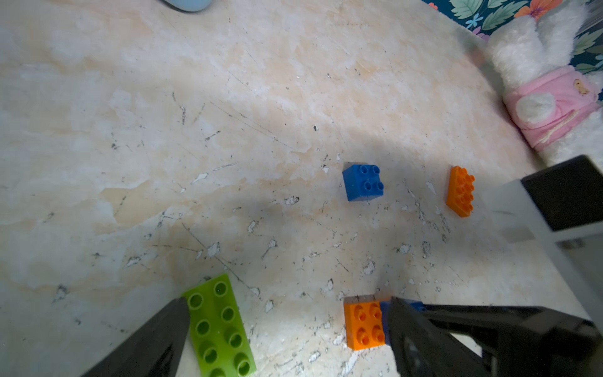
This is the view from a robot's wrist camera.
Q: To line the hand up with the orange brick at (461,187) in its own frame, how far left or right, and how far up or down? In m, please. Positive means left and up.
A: -0.234, -0.039
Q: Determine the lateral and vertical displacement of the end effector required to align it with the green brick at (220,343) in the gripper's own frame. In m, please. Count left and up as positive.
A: +0.045, -0.057
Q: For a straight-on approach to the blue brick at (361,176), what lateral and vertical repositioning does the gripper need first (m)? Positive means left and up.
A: -0.071, +0.004
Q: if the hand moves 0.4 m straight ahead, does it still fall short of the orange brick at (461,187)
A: No.
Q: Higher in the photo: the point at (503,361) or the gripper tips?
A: The gripper tips.
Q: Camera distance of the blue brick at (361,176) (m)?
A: 0.212
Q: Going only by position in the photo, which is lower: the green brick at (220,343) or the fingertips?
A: The green brick at (220,343).
